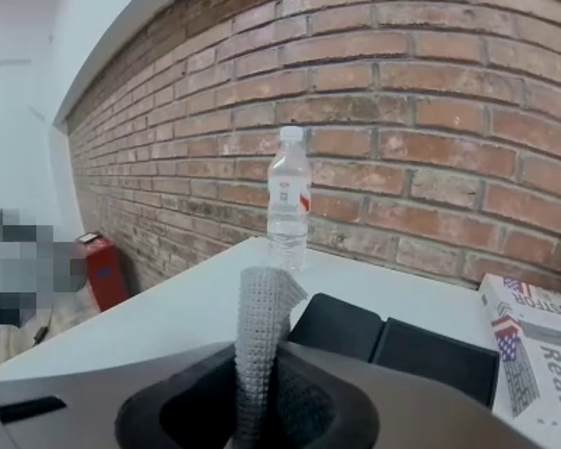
Question: How far does the camera sit from the point at (x=168, y=129) in inches? A rough figure will do. Number only.
Answer: 23

Question: Depth comparison between the cloth located at (x=260, y=354) and the telephone located at (x=406, y=348): which is farther?
Answer: telephone

Question: What's the distance to the point at (x=125, y=237) from the camera position in inches? A rough figure will do. Number only.
Answer: 39

